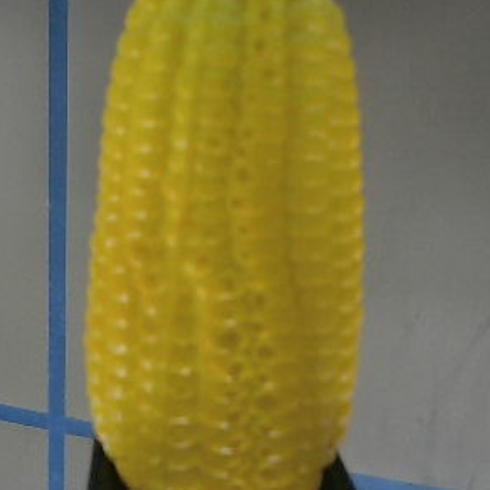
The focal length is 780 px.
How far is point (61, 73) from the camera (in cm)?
37.1
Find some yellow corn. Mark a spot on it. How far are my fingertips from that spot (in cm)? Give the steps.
Where the fingertips would meet: at (207, 472), depth ≈ 16.0 cm
Yellow corn: at (223, 303), depth ≈ 11.1 cm
Forward = object depth − fingertip depth = 11.1 − 16.0 = -4.9 cm
Right of the fingertips ≈ -0.1 cm
Down from the fingertips ≈ -4.2 cm
Total distance = √(forward² + right² + down²) = √((-4.9)² + (-0.1)² + (-4.2)²) = 6.5 cm
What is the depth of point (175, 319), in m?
0.11
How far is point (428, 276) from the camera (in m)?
0.35
